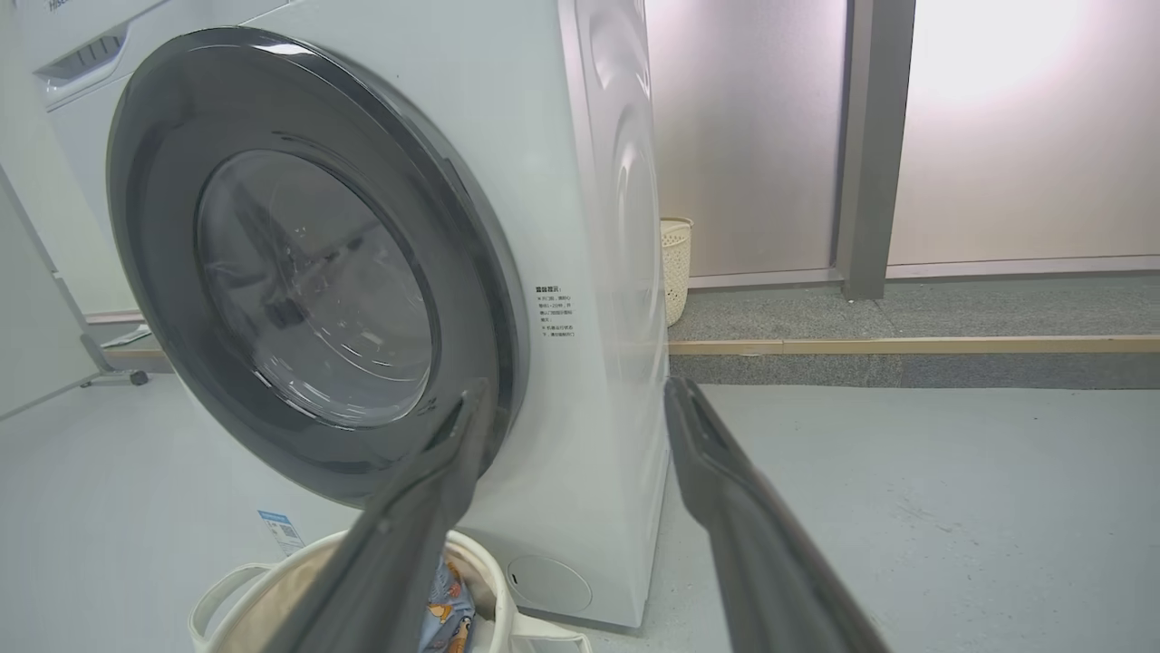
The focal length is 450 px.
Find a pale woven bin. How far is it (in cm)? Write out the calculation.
Pixel: (674, 225)
Endpoints: (676, 218), (676, 320)
Apparent size = 320 - 218 = 102 px
Actual size ≈ 25.8 cm
Depth = focal length * actual size / apparent size = 450 * 25.8 / 102 = 113.8 cm
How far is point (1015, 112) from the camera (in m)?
0.977
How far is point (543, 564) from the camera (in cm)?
54.3
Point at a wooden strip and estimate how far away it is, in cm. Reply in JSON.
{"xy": [1004, 343], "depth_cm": 88.5}
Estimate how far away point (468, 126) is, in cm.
34.7
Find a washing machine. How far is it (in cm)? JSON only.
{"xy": [368, 160], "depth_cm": 34.8}
